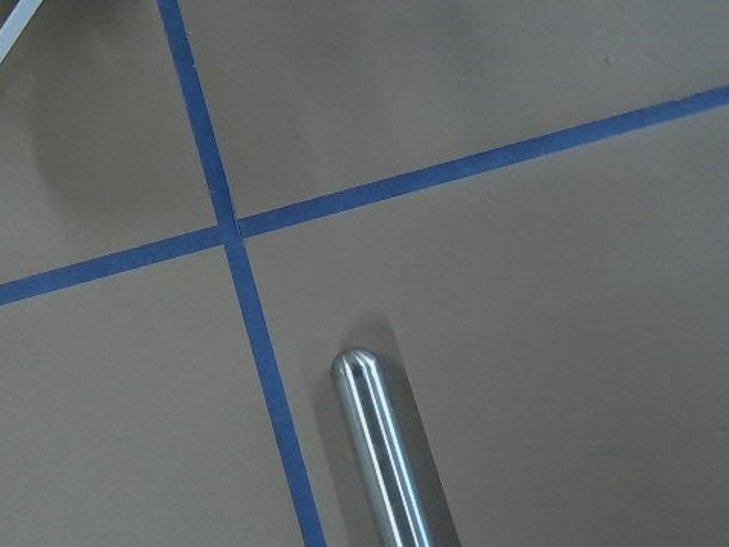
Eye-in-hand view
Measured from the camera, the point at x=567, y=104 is 35.6 centimetres away.
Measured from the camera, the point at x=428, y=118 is 35.1 centimetres away.
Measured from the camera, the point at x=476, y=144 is 35.2 centimetres away.
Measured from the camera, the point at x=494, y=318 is 35.1 centimetres away.
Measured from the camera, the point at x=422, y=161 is 35.0 centimetres away.
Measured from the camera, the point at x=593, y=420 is 35.2 centimetres away.
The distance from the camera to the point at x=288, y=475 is 34.2 centimetres.
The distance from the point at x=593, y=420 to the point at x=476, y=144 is 14.6 centimetres.
